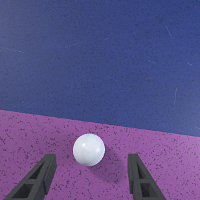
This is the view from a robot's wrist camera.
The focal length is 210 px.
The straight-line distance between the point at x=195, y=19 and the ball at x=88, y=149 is 0.298 m.
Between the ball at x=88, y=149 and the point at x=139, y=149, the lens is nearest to the ball at x=88, y=149.
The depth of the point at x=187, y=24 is 0.367 m.
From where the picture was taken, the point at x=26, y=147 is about 0.308 m away.
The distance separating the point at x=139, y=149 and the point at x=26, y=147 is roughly 0.163 m.
